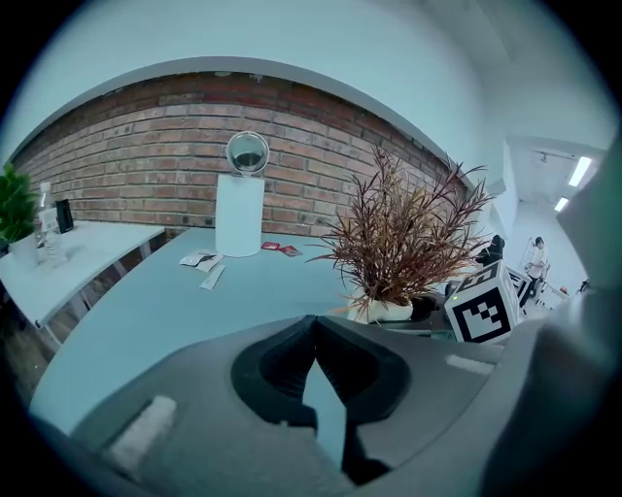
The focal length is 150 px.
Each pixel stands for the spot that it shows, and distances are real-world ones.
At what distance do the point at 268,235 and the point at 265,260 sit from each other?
0.226 meters

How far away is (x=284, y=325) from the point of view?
8.6cm

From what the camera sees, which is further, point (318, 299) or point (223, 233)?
point (223, 233)

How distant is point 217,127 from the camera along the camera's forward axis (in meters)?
0.417

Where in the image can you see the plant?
[403,244]

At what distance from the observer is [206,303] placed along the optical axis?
0.210 metres

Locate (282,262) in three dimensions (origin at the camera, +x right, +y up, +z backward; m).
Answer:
(-0.084, -0.046, -0.406)

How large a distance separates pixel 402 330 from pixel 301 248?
1.407 ft

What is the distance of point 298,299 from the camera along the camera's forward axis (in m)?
0.277

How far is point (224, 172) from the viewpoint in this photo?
1.616 ft

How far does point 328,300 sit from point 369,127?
799 millimetres

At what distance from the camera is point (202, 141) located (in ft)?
1.375

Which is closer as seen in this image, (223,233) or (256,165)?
(223,233)

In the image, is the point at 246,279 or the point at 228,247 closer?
the point at 246,279

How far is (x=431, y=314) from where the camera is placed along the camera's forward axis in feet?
0.499

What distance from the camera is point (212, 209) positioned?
0.528 meters

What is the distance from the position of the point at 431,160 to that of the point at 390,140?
42.2 centimetres

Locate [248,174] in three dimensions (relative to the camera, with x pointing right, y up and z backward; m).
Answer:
(-0.206, 0.234, -0.425)
